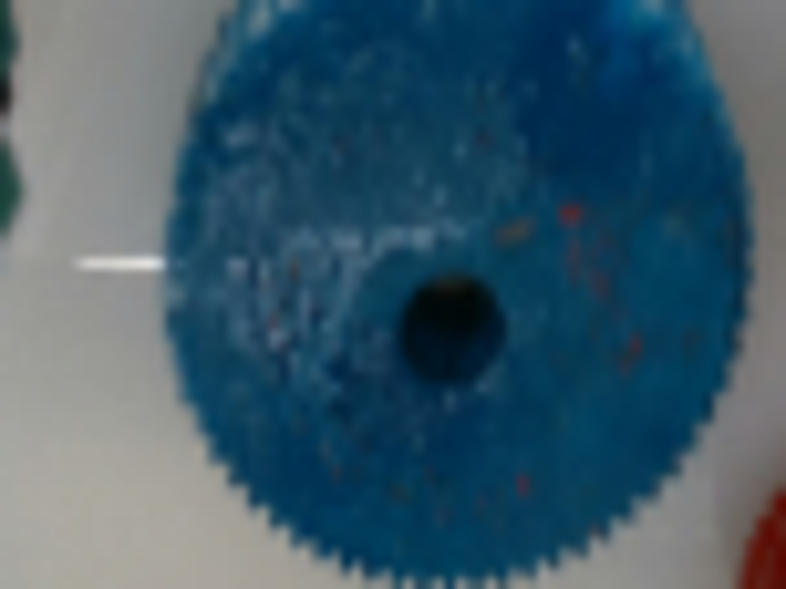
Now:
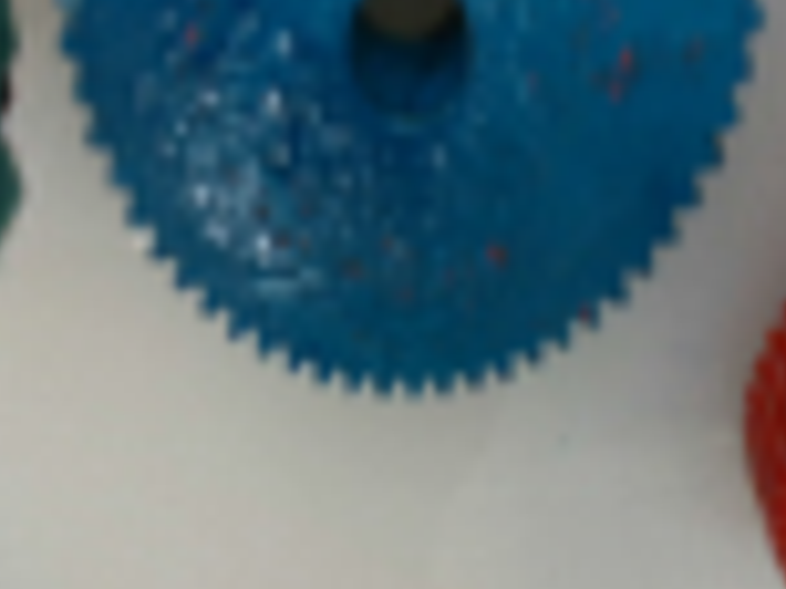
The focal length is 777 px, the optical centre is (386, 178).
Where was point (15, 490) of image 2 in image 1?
[28, 465]
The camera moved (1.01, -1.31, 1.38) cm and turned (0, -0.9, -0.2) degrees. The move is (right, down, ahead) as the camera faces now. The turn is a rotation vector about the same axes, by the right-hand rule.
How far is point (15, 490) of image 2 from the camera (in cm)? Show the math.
In image 1: (28, 465)
Lens distortion: too large to triangulate
Depth ≈ 40.5 cm
